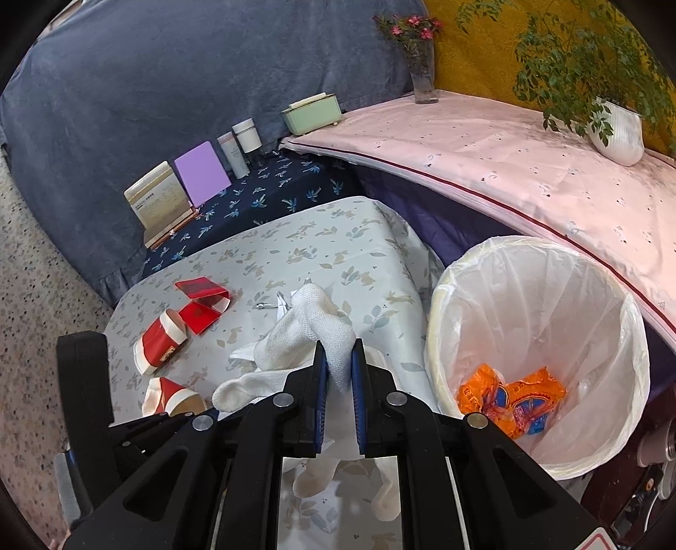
the spot at (519, 134) or the white-lined waste bin at pixel (440, 305) farther away: The spot at (519, 134).
the spot at (187, 320) to the white-lined waste bin at pixel (440, 305) straight line: 337 mm.
the spot at (356, 159) distance from viewpoint: 532 mm.
